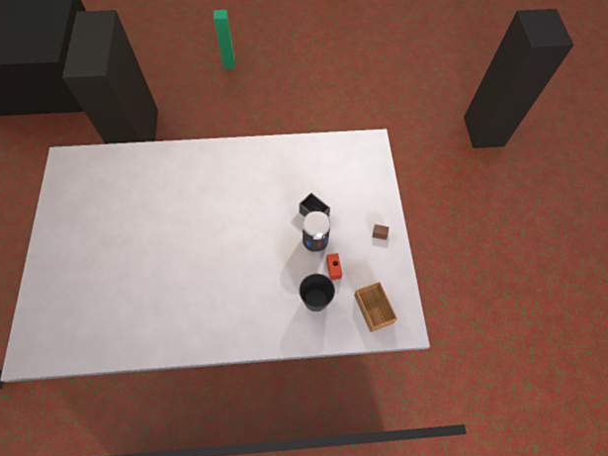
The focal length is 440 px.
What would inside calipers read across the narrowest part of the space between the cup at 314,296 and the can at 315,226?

About 9.4 cm.

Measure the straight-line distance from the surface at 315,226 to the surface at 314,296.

About 19.0 cm.

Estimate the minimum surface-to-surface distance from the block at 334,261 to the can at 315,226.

About 2.8 cm.

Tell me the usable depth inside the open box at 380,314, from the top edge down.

About 4.3 cm.

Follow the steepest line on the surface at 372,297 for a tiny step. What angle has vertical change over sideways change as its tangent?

About 0 deg.

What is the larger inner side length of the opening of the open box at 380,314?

About 10.2 cm.

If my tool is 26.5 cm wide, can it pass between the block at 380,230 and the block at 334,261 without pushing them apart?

No.

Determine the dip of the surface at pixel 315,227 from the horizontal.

About 0 deg.

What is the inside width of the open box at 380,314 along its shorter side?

About 6.3 cm.

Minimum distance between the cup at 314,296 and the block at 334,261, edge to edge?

About 3.0 cm.

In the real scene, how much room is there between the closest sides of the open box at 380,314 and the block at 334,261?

About 5.7 cm.

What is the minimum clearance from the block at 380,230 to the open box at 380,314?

About 14.6 cm.

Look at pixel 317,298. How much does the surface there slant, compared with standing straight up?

About 90 deg.

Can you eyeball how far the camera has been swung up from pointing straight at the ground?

About 27 deg.

